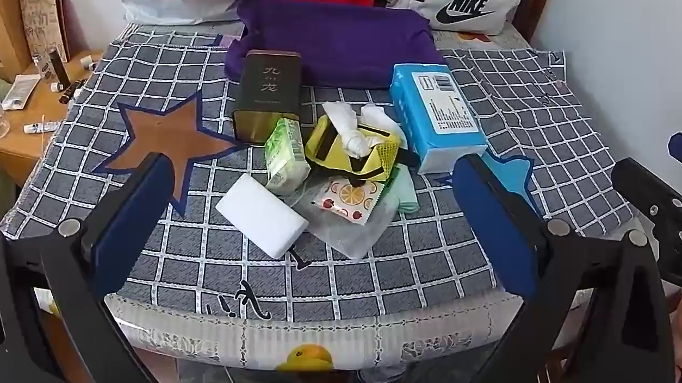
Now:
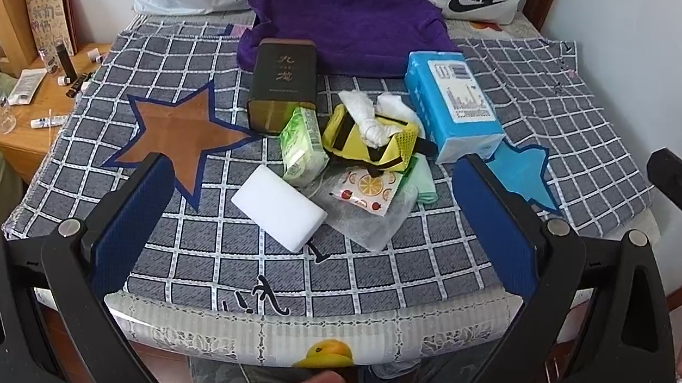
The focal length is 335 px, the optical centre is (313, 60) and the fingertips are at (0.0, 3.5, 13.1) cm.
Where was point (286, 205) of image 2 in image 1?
[269, 213]
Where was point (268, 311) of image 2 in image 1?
[250, 315]
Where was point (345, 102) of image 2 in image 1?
[328, 113]
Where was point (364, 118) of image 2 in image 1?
[346, 129]
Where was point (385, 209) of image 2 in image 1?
[366, 218]
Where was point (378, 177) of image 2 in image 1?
[360, 187]
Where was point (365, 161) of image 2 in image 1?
[347, 171]
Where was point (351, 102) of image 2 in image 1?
[334, 113]
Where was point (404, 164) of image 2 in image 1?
[385, 175]
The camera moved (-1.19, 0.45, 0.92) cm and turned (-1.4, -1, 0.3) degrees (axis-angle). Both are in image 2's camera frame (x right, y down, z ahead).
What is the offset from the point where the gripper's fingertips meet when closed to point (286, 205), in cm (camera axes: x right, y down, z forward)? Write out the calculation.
Match in image 1: (269, 213)
Lens distortion: too large to triangulate
Depth ≈ 28.6 cm
Right of the camera ≈ -2.5 cm
Down from the camera ≈ 13.3 cm
From the fingertips = (right, down, depth) − fingertips = (-2.5, 13.3, 28.6) − (0.0, 3.5, 13.1) = (-2.5, 9.8, 15.5) cm
Would closing now pinch that exact spot? no
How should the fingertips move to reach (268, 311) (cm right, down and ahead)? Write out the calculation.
Match in image 1: (250, 315)
Lens distortion: too large to triangulate
Depth ≈ 23.4 cm
Right of the camera ≈ -4.0 cm
Down from the camera ≈ 22.2 cm
From the fingertips = (right, down, depth) − fingertips = (-4.0, 22.2, 23.4) − (0.0, 3.5, 13.1) = (-4.0, 18.7, 10.3) cm
Would closing now pinch that exact spot? no
